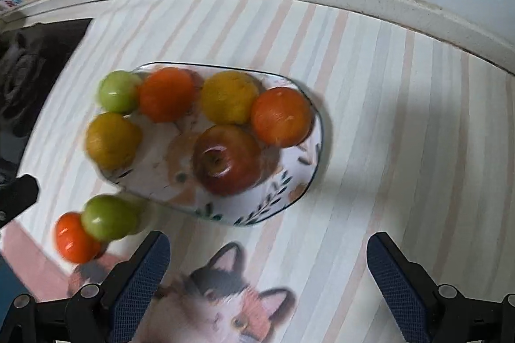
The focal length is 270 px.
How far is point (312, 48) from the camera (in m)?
0.311
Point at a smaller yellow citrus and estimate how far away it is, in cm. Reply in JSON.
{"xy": [114, 138], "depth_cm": 24.8}
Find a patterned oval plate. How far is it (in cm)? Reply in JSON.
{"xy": [160, 176], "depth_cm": 28.0}
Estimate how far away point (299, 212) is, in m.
0.261
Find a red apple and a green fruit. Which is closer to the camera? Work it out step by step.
Red apple: at (226, 154), depth ≈ 21.7 cm
Green fruit: at (109, 218), depth ≈ 23.9 cm
Compare the depths: 21.7 < 23.9
Closer to the camera: red apple
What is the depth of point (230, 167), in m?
0.217
